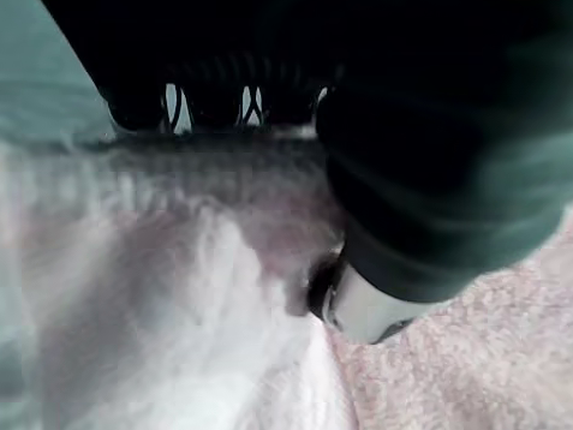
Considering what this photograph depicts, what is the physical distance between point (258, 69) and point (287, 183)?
4.9 cm

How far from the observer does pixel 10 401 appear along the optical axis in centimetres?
13.5

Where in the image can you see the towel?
(228, 423)

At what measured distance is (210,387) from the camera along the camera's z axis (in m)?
0.140

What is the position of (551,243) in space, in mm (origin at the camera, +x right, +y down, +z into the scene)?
(114, 13, 171)

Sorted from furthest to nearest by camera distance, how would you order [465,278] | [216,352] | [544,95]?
[216,352] → [465,278] → [544,95]

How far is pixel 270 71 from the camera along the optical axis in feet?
0.279

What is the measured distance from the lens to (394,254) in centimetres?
7.6

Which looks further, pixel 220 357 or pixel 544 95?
pixel 220 357

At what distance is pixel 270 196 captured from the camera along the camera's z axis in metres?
0.132

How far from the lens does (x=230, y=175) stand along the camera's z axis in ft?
0.449

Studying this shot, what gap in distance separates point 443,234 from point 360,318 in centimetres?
4.3

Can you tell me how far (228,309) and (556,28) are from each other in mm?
125

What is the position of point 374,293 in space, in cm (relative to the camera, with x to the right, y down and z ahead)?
(2.1, 1.9, 9.1)

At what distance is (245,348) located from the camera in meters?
0.143

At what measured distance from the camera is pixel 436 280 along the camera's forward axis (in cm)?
7.7

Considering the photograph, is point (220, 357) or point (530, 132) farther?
point (220, 357)
